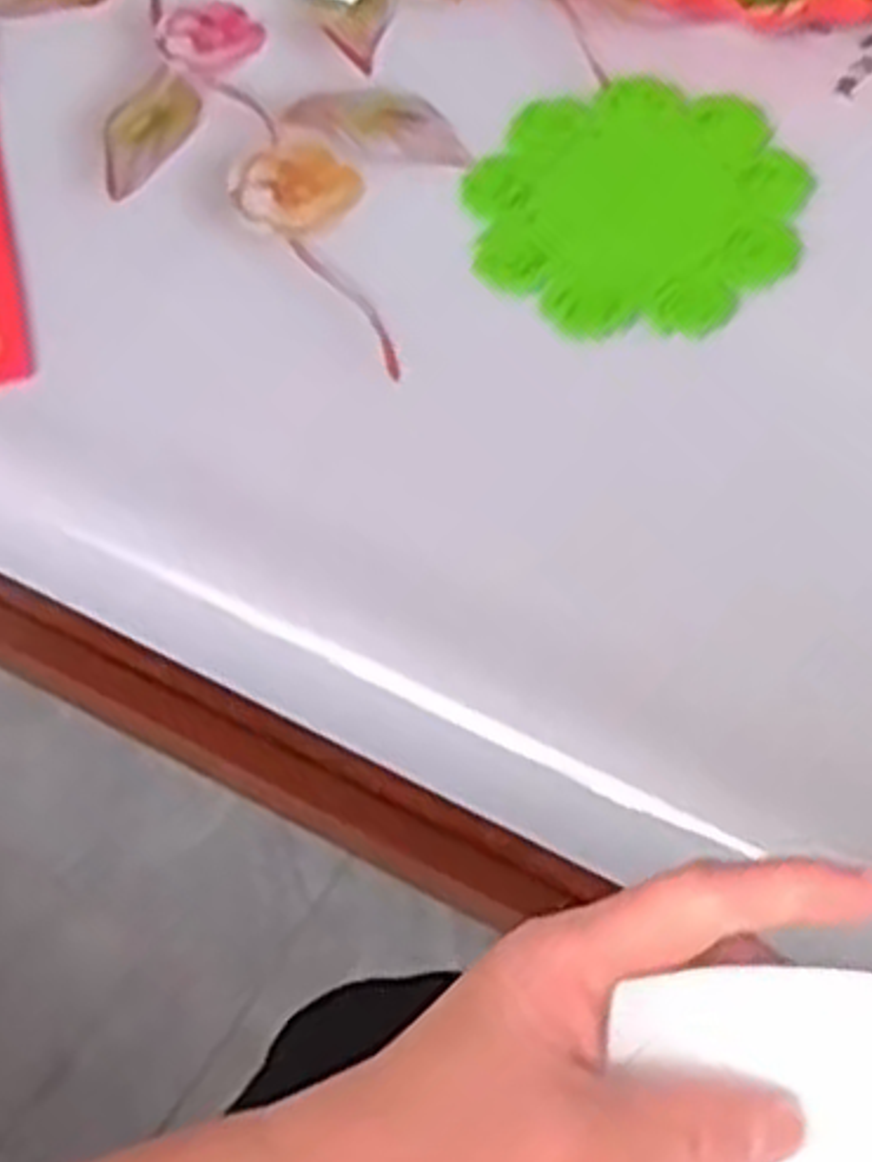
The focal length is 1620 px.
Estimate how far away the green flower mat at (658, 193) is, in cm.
81.0
